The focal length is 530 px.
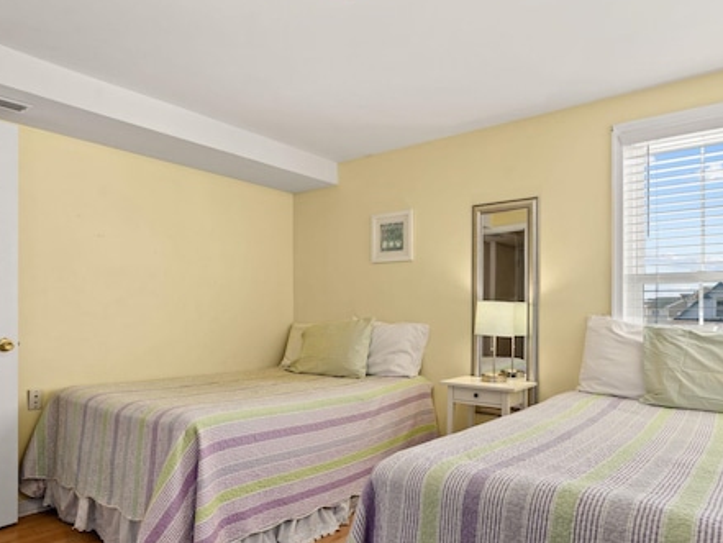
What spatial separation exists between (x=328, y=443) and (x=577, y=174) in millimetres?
2070

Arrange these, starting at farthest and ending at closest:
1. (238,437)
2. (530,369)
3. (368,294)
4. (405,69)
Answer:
(368,294), (530,369), (405,69), (238,437)

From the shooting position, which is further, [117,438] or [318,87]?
[318,87]

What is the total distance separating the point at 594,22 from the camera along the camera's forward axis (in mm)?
2273

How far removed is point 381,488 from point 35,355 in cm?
239

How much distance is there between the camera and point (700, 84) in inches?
109

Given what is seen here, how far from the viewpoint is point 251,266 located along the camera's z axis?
13.7ft

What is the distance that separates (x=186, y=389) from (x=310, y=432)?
2.61 ft

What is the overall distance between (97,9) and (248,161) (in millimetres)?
1491

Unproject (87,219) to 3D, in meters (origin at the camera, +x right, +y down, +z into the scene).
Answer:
(-1.63, -0.31, 3.22)

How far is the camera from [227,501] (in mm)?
2195

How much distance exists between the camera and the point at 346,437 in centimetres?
280

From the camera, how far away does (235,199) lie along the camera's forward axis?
13.4 ft

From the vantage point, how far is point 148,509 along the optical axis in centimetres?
210

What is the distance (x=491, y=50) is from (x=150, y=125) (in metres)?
1.85

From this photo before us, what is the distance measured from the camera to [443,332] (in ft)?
11.9

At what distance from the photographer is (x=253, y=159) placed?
3.61 meters

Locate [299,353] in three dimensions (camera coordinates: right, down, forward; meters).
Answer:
(-0.46, 0.61, 3.90)

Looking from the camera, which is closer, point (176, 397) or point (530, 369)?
point (176, 397)

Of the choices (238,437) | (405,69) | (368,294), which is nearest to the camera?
(238,437)

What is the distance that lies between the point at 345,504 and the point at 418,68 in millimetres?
2251

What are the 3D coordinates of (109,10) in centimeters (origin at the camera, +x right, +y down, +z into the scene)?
(-101, -104, 221)

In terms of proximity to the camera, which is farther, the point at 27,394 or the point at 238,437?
the point at 27,394
